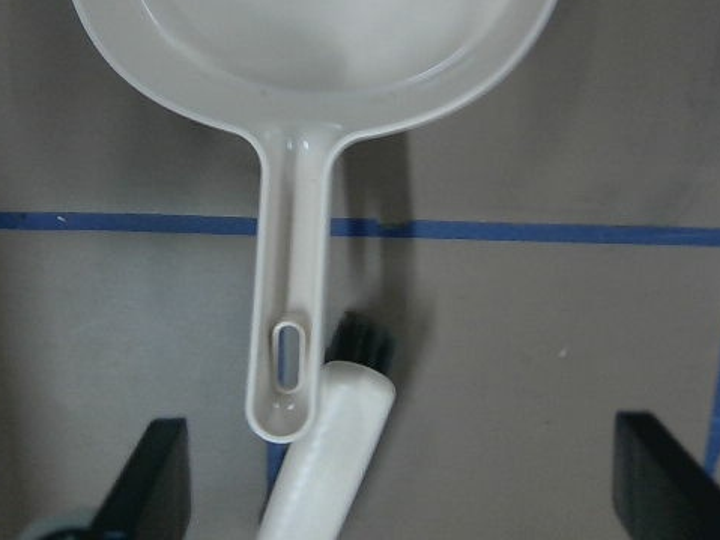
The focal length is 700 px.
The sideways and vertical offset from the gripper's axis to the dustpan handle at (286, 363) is 4 centimeters to the left and 4 centimeters down.
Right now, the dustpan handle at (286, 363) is 16 centimeters from the gripper tips.
